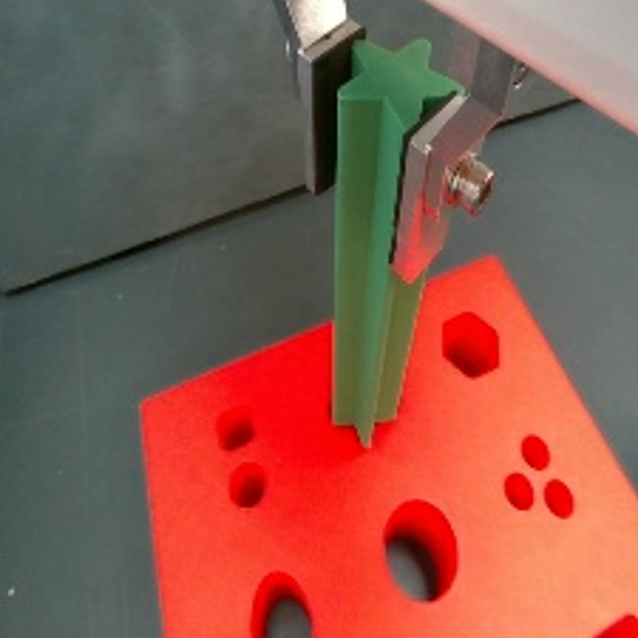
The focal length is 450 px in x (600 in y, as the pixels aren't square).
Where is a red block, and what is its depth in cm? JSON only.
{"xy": [537, 537], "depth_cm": 21.4}
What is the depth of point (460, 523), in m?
0.22
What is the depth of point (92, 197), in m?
0.33
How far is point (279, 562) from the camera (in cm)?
20.6
